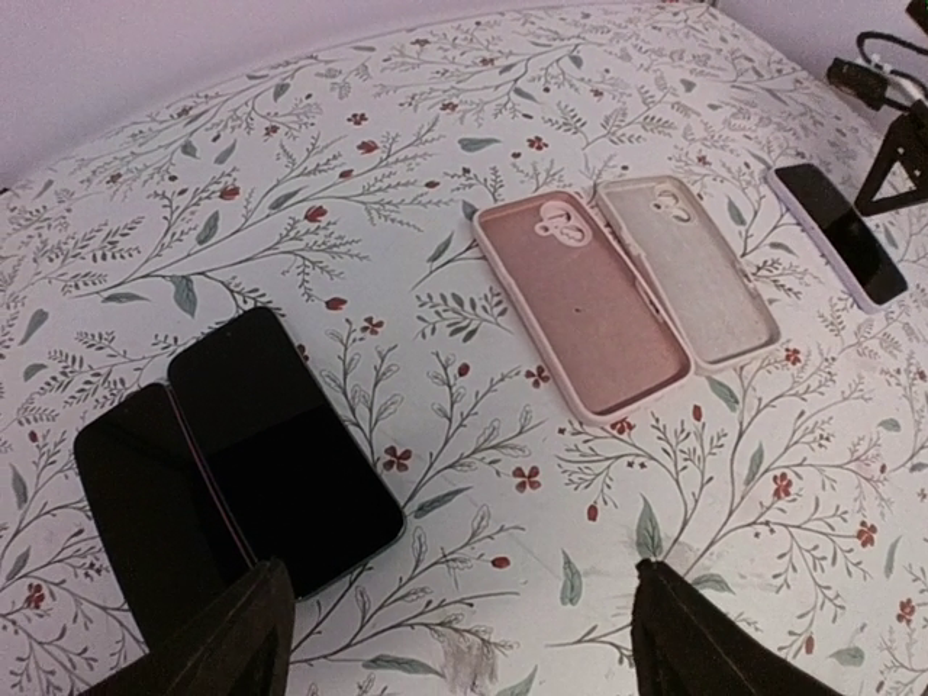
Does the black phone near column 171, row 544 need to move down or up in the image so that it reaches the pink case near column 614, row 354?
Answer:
up
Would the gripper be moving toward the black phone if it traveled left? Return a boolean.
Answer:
true
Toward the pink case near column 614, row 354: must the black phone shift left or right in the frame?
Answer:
right
